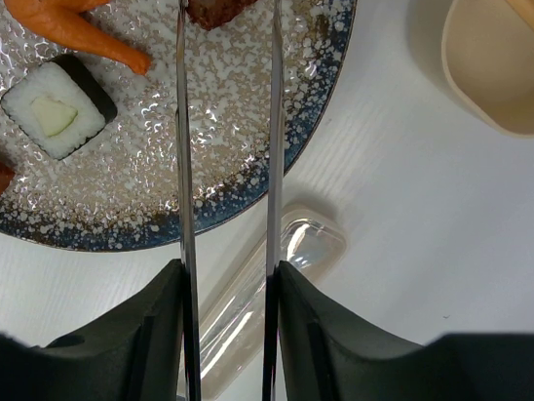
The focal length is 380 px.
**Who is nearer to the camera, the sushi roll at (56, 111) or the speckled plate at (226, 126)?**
That's the sushi roll.

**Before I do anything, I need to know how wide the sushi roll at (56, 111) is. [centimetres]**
Around 4.4 centimetres, I'd say.

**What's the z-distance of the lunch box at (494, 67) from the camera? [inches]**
Close to 8.3 inches.

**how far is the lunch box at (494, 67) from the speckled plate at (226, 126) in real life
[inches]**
They're about 6.0 inches apart.

